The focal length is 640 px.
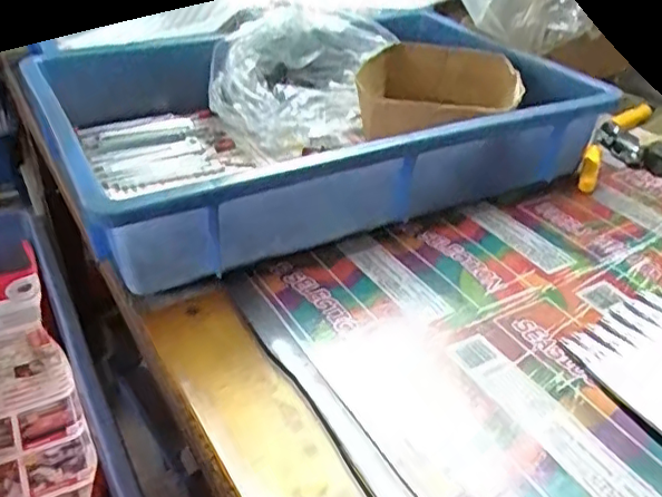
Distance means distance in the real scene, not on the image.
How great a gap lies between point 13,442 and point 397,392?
0.341 metres

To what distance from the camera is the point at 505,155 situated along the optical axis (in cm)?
50.0

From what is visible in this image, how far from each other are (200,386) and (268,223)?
116 mm

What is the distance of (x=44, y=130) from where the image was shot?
0.470 metres

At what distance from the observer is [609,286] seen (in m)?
0.439

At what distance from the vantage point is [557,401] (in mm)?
355

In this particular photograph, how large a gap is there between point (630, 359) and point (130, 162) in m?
0.407

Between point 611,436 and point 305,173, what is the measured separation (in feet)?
0.745

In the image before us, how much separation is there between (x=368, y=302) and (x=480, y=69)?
30.5cm

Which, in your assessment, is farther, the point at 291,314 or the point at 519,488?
the point at 291,314

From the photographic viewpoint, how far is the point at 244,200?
387mm

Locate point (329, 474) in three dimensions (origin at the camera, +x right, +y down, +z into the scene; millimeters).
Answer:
(-1, 109, 311)

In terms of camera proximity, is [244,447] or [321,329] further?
[321,329]

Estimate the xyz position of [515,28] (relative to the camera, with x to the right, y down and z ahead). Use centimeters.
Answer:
(18.1, -21.6, 63.3)

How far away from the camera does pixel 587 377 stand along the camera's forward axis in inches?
14.50

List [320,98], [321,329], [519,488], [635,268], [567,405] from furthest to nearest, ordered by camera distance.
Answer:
[320,98], [635,268], [321,329], [567,405], [519,488]

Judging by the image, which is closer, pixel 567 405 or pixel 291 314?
pixel 567 405

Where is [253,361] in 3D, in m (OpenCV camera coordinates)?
(-0.044, 0.064, 0.364)

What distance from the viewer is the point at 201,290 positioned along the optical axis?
41.7 cm

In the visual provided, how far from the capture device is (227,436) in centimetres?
32.8

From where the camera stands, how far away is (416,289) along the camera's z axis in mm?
432

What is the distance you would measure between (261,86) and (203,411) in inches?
13.12

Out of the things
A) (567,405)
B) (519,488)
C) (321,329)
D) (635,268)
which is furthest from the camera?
(635,268)
